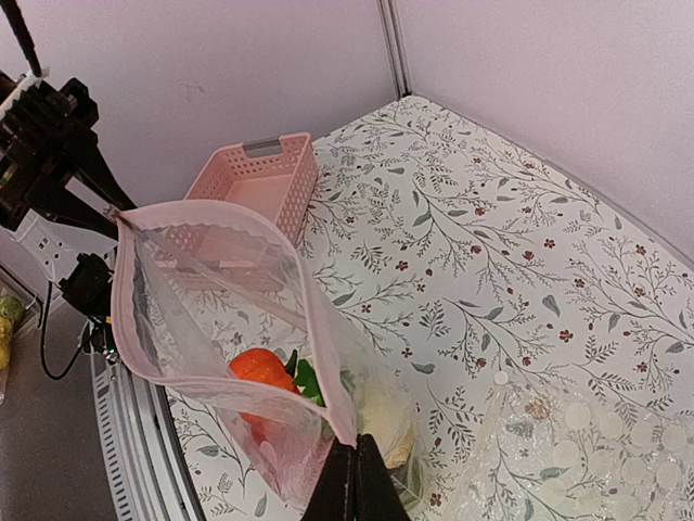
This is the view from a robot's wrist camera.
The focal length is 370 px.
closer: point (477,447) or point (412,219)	point (477,447)
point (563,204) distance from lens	20 inches
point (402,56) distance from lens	31 inches
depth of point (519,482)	12 inches
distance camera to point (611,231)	18 inches
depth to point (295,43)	26 inches
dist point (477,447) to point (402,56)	32 inches
